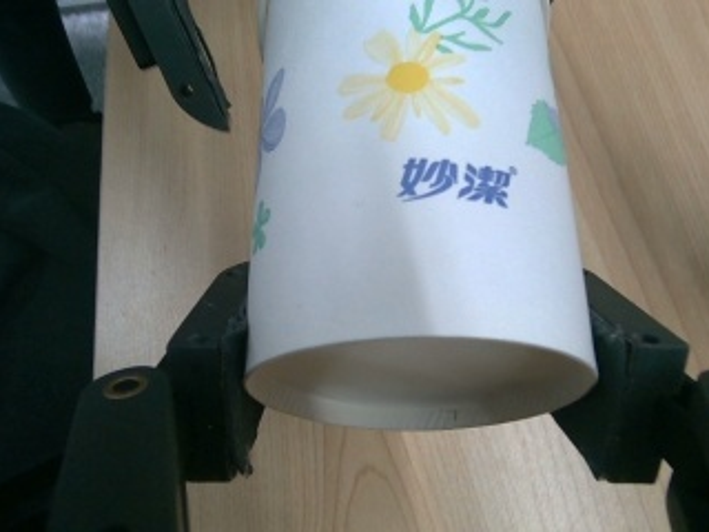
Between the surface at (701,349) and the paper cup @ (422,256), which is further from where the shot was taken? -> the surface at (701,349)
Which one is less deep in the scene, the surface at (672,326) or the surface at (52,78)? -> the surface at (672,326)
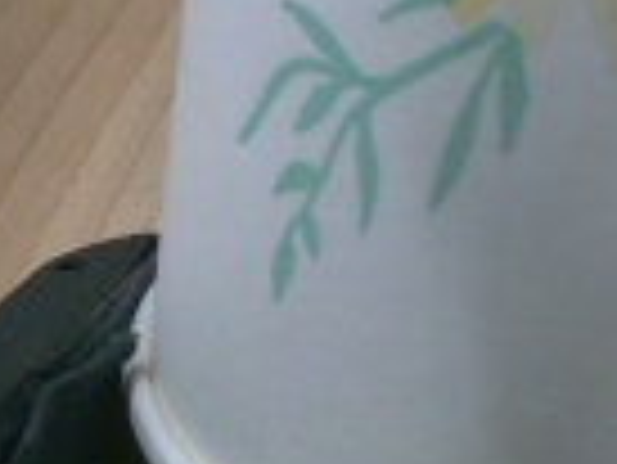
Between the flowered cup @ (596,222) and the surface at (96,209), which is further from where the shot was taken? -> the surface at (96,209)
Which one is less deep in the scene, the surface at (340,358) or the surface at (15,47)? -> the surface at (340,358)
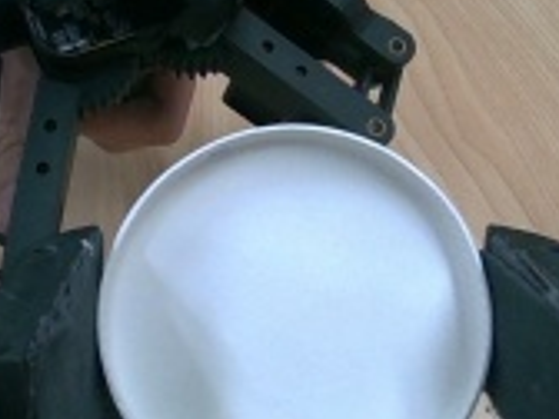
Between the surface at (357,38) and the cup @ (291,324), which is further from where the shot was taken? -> the surface at (357,38)
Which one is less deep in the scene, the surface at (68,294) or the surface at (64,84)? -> the surface at (68,294)
